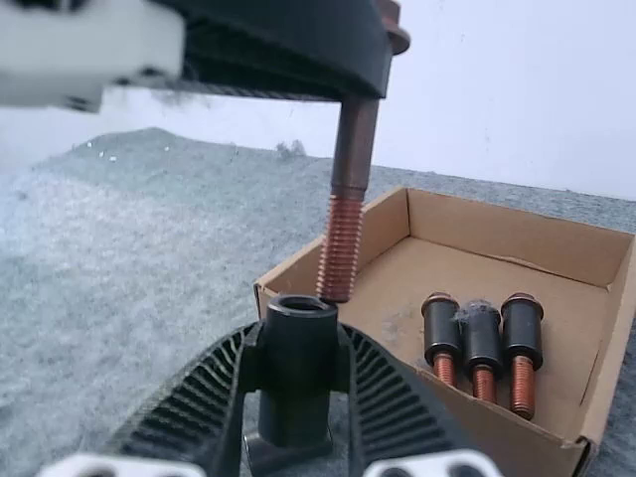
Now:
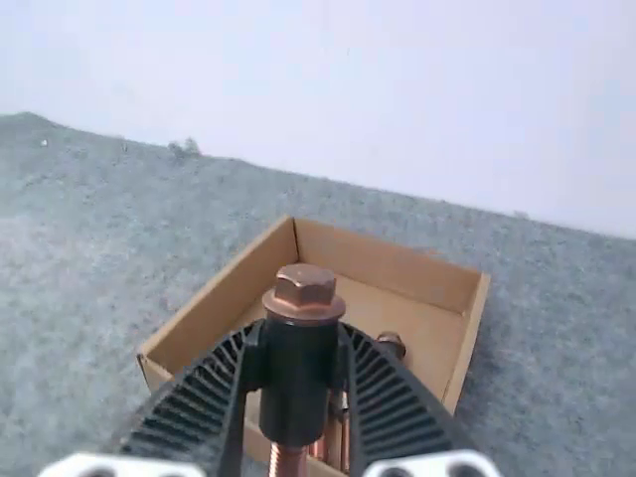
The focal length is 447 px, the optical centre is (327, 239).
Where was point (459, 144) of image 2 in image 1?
[587, 124]
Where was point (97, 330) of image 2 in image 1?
[210, 284]
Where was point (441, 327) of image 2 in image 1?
[582, 299]
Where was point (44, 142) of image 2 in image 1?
[166, 148]
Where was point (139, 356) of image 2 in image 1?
[257, 286]
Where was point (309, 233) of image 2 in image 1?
[423, 204]
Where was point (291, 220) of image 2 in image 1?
[404, 190]
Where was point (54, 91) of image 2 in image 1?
[178, 105]
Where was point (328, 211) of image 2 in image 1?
hidden
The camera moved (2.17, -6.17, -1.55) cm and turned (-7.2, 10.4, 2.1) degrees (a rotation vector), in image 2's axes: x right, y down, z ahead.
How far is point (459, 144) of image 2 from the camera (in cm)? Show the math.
In image 1: (587, 124)
Lens distortion: small
Corrected for the turn = (587, 124) rotated by (7.2, -10.4, -2.1) degrees = (491, 66)
Parallax in y = 66 − 144 = -78 px
Pixels from centre = 66 − 239 = -173 px
Depth = (focal length × move down − pixels from centre × move ahead) / parallax = (447 × (-6.17) − (-173) × (-1.55)) / (-78) = (-2757.99 − 268.15) / (-78) = -3026.14 / (-78) = 38.8 cm
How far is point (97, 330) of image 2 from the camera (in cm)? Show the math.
In image 1: (210, 284)
Lens distortion: small
Corrected for the turn = (210, 284) rotated by (7.2, -10.4, -2.1) degrees = (120, 235)
Parallax in y = 235 − 330 = -95 px
Pixels from centre = 235 − 239 = -4 px
Depth = (focal length × move down − pixels from centre × move ahead) / parallax = (447 × (-6.17) − (-4) × (-1.55)) / (-95) = (-2757.99 − 6.2) / (-95) = -2764.19 / (-95) = 29.1 cm
